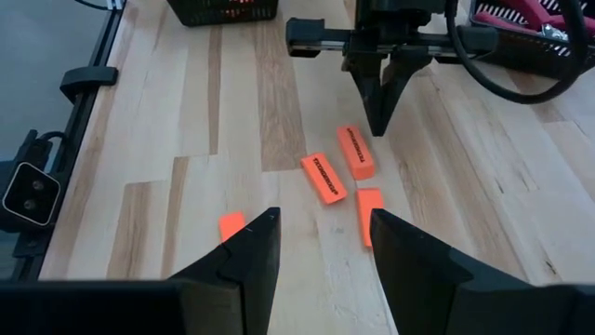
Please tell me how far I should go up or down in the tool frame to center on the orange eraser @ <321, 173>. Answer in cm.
down 4.7cm
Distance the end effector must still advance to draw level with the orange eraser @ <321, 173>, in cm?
16.8cm
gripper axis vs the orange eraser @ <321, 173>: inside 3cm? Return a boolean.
false
